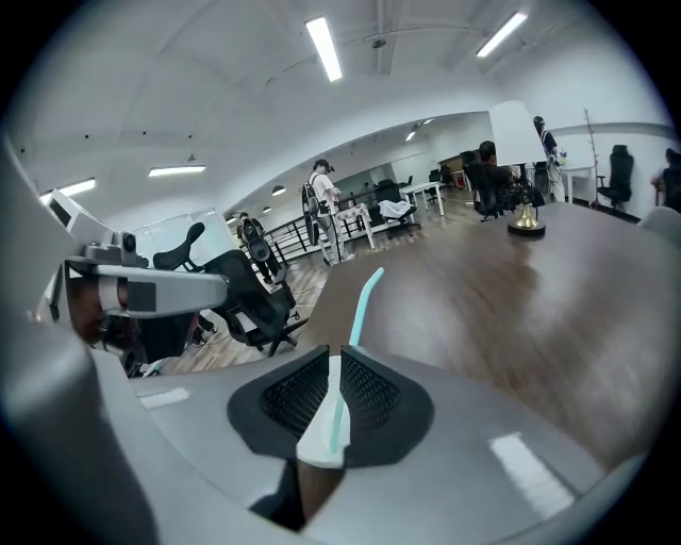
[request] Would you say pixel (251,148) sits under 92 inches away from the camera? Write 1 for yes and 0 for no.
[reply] 0
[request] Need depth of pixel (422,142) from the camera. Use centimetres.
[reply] 399.7 centimetres
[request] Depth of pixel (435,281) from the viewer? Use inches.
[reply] 13.0 inches
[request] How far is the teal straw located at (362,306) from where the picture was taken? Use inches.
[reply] 6.3 inches
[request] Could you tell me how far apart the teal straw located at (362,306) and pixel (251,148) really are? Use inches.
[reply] 174.8 inches
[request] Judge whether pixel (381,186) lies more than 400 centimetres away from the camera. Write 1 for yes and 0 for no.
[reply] 0
